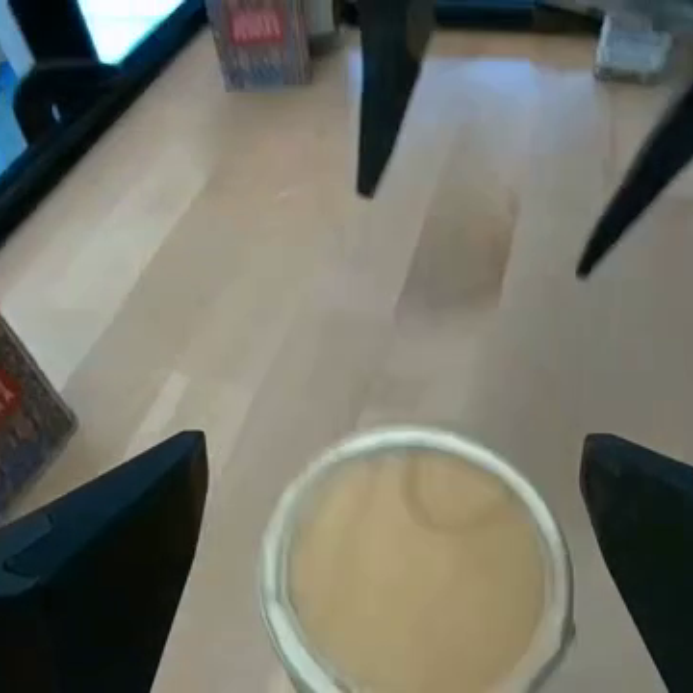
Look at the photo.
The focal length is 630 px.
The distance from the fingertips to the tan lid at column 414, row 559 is 0.9 inches.
